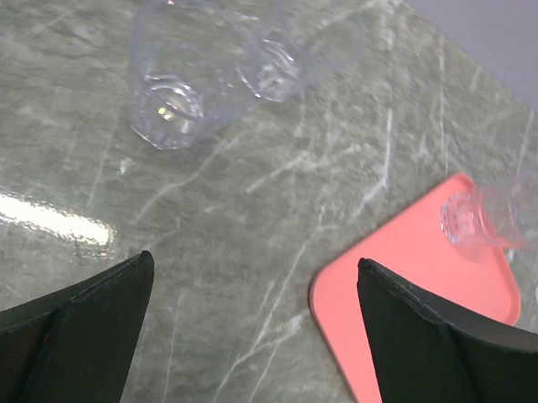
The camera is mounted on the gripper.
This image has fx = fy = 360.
For alignment with the salmon-pink tray at <410, 246>, is a left correction of the hand required?
A. No
B. Yes
Answer:
A. No
how much further forward from the jaw tips to the salmon-pink tray at <410, 246>
A. 8cm
B. 16cm
Answer:
B. 16cm
